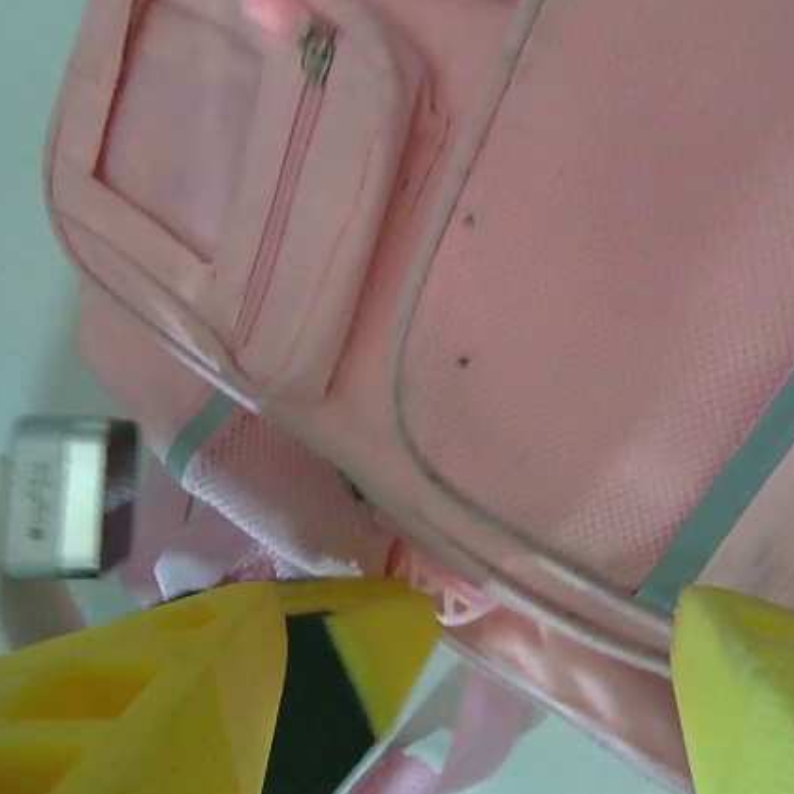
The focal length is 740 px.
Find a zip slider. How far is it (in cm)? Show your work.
Position in the image: (318, 36)
Opposite edges: (317, 19), (317, 85)
Size in the image = 85 - 19 = 66 px
Physical size ≈ 2.0 cm
Distance from the camera = focal length · physical size / size in the image = 740 · 2.0 / 66 = 22.4 cm
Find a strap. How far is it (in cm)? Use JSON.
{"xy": [683, 557], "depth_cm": 18.7}
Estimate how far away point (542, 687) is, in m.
0.21
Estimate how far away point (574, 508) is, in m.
0.20
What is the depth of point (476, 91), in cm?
21.0
